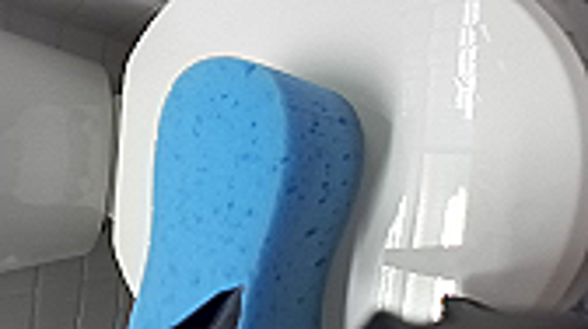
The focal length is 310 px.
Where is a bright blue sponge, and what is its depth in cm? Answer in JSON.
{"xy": [229, 176], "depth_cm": 14.4}
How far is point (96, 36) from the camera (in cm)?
60.6
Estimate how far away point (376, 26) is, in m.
0.167
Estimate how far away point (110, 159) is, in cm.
49.5
